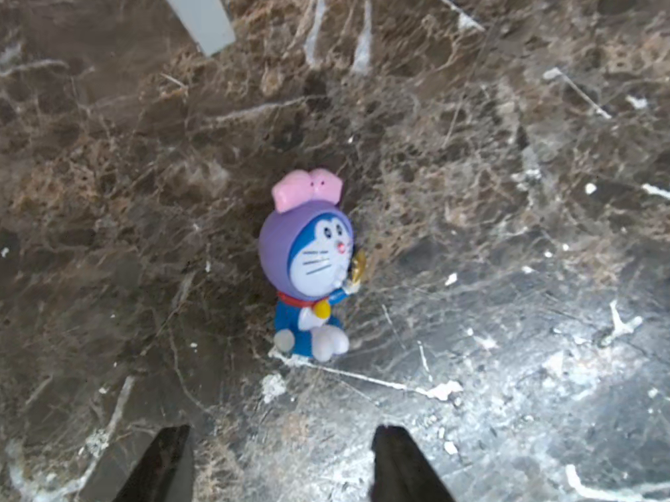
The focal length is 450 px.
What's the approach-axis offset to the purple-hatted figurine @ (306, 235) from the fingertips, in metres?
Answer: 0.042 m
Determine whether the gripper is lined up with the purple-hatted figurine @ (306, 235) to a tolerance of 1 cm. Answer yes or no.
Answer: no
